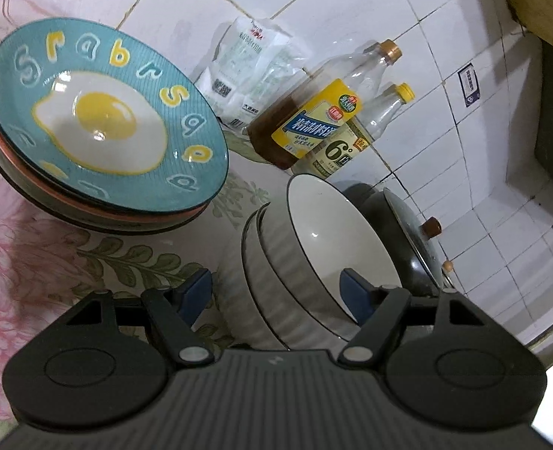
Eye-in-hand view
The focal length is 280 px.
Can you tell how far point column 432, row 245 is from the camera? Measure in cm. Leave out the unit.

53.3

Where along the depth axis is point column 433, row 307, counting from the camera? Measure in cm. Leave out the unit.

8.3

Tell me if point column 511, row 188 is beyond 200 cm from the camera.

Nope

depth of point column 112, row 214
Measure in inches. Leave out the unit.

4.4

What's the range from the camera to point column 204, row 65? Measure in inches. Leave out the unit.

12.7

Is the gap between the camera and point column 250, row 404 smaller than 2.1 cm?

Nope

